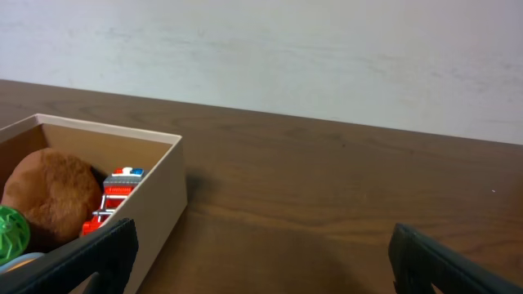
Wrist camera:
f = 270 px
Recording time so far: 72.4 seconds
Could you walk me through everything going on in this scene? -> A pale open box sits on the left side of a dark brown wooden surface, holding a fuzzy brown item, a red and white item with a bit of blue, and something round and green. Most of the surface is empty, with a plain pale wall behind it. Two dark gripper fingers reach in from the bottom corners.
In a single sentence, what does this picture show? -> It shows a robot gripper's view of a brown wooden surface with an open box of colourful items on the left.
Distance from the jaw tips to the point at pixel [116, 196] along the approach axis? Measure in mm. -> 137
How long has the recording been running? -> 72.4 seconds
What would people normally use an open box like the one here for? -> It is normally used for storing or carrying things.
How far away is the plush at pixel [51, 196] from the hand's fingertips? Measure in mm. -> 245
